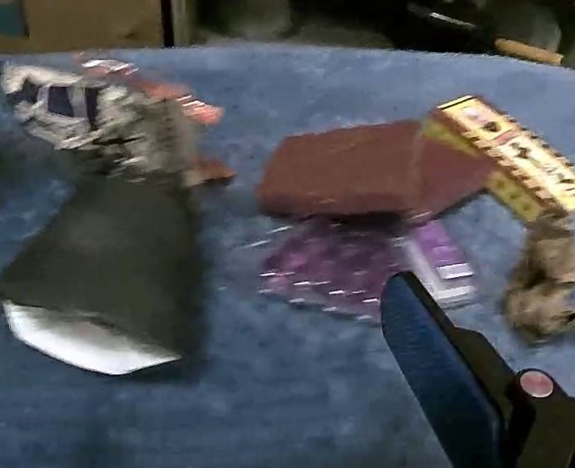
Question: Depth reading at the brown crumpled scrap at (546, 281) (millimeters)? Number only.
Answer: 219

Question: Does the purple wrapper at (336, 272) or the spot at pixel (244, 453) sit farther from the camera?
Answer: purple wrapper at (336, 272)

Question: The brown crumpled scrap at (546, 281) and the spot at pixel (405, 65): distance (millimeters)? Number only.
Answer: 245

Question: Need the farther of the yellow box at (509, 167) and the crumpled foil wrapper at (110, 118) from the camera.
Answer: yellow box

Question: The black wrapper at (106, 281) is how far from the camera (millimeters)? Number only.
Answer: 169

